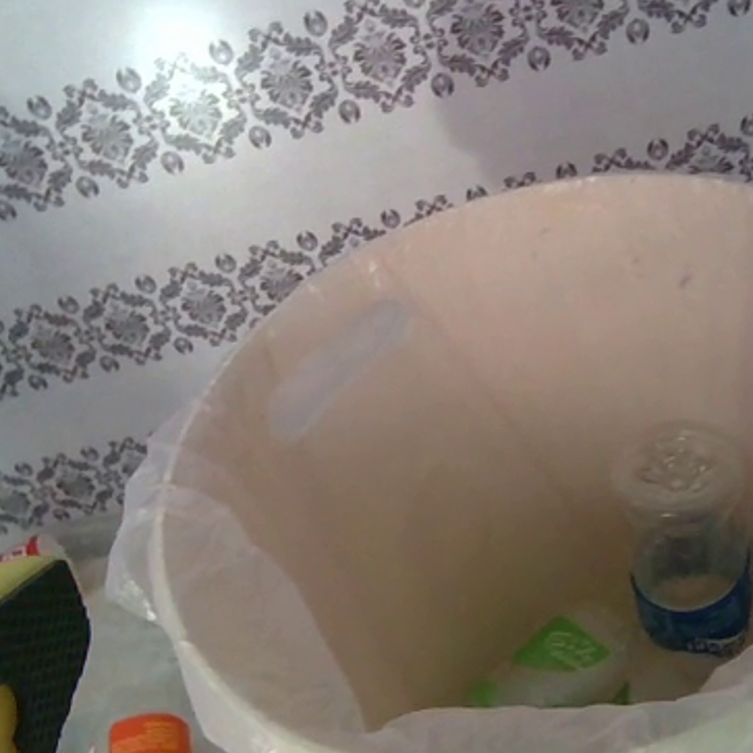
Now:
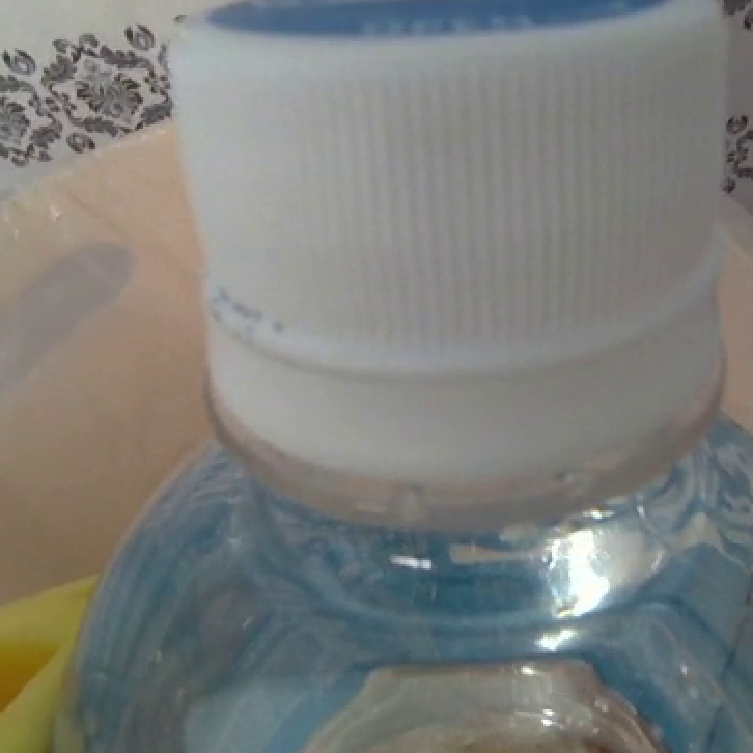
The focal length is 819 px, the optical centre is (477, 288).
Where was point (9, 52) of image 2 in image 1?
[302, 233]
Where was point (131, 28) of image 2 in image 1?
[386, 211]
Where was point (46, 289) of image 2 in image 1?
[357, 326]
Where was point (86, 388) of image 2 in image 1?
[372, 408]
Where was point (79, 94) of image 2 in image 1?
hidden
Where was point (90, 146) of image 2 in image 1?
hidden
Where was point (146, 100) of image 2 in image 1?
hidden
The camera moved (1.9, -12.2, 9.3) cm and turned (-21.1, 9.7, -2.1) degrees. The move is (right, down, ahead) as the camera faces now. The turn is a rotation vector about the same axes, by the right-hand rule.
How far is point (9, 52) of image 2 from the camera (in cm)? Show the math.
Match in image 1: (302, 233)
Lens distortion: small
Corrected for the turn = (302, 233) rotated by (21.1, -9.7, 2.1) degrees = (130, -117)
Shift in y = -117 − 52 = -169 px
Pixels from centre = -117 − 288 = -405 px
Depth = (focal length × move down − pixels from centre × move ahead) / shift = (819 × (-12.2) − (-405) × 9.3) / (-169) = (-9991.8 − (-3766.5)) / (-169) = -6225.3 / (-169) = 36.8 cm
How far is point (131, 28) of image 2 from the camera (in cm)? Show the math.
Match in image 1: (386, 211)
Lens distortion: small
Corrected for the turn = (386, 211) rotated by (21.1, -9.7, 2.1) degrees = (230, -137)
Shift in y = -137 − 28 = -165 px
Pixels from centre = -137 − 288 = -425 px
Depth = (focal length × move down − pixels from centre × move ahead) / shift = (819 × (-12.2) − (-425) × 9.3) / (-165) = (-9991.8 − (-3952.5)) / (-165) = -6039.3 / (-165) = 36.6 cm
